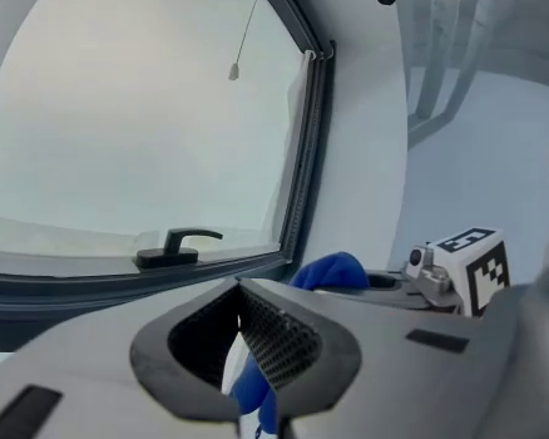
measured depth of the surface at 292,205 - 615 millimeters.
3D distance between the surface at 298,315 and the surface at 350,60 - 858 millimeters.
distance between the surface at 148,277 and the surface at 263,246 - 385 millimeters.
